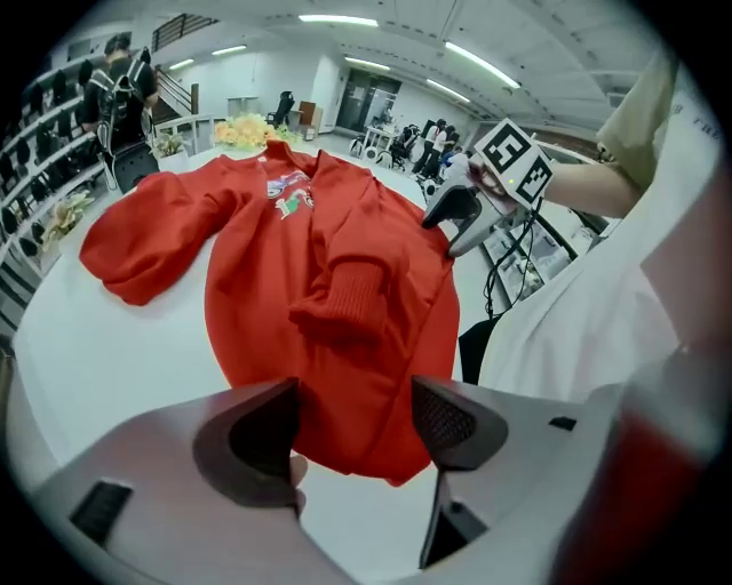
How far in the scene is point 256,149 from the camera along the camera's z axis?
0.328 metres

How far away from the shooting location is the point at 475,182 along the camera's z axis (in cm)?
19.4

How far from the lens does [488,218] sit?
0.610 ft

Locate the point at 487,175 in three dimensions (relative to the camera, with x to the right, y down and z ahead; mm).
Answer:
(162, -153, 169)

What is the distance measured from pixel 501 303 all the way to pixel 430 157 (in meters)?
3.893

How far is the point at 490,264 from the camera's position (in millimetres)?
2150

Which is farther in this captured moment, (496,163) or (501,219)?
(501,219)

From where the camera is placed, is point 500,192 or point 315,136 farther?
point 315,136

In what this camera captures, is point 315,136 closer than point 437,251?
No

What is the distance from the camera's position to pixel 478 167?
0.171 meters

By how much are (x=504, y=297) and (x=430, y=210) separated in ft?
7.178

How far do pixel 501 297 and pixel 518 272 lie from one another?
1.185 feet

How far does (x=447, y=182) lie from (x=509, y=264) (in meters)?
2.110

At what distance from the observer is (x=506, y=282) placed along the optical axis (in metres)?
1.648

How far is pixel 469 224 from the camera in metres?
0.209

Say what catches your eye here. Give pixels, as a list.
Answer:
- hem [360, 440]

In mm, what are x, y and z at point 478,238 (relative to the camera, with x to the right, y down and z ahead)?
(159, -75, 205)

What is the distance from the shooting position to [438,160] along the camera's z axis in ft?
11.385
